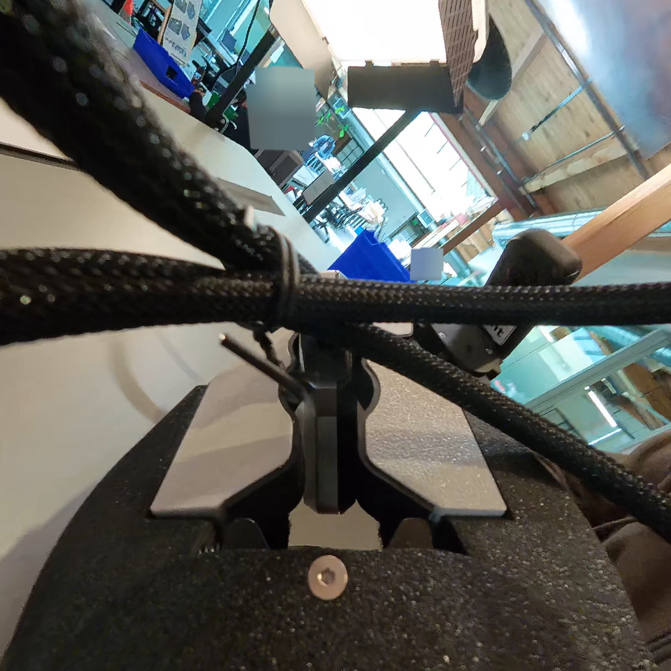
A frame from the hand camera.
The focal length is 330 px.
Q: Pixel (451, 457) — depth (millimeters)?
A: 72
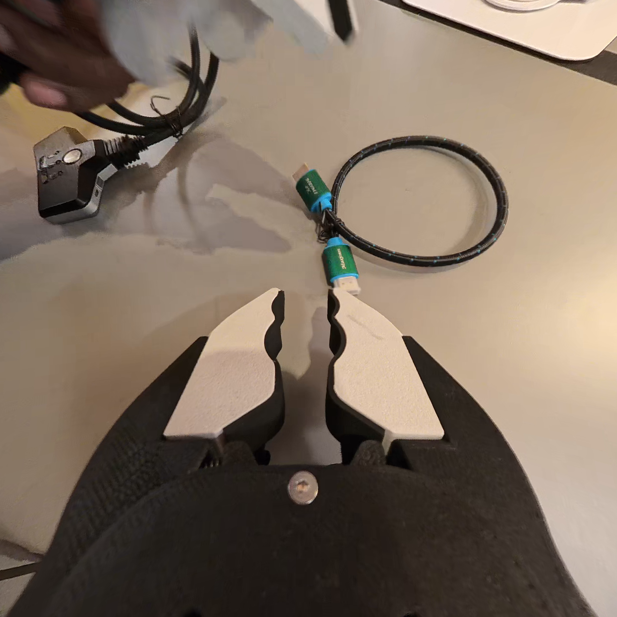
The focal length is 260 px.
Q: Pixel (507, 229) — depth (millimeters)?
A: 188
